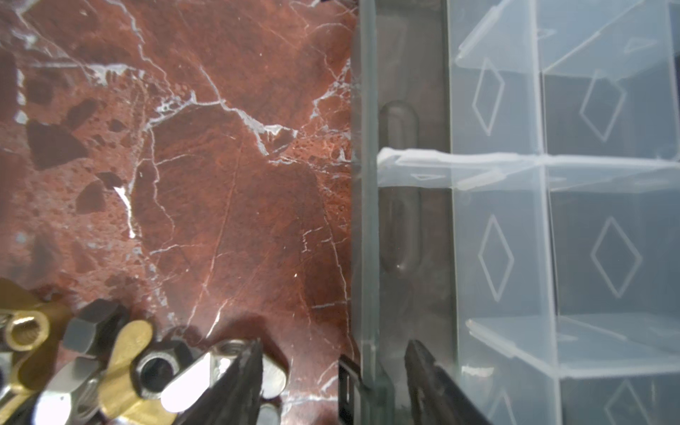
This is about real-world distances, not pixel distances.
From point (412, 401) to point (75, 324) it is 5.4 inches.
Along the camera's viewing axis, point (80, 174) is 5.0 inches out.
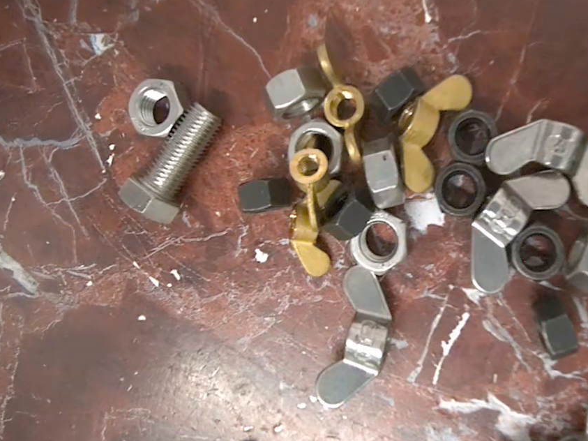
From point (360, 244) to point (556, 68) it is 4.3 inches.
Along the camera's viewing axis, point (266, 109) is 8.7 inches out.
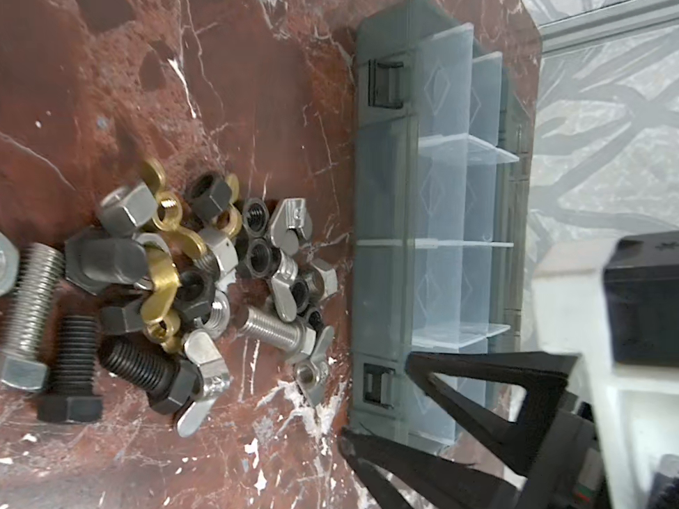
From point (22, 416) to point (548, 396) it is 9.1 inches.
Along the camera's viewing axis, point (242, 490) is 10.3 inches out.
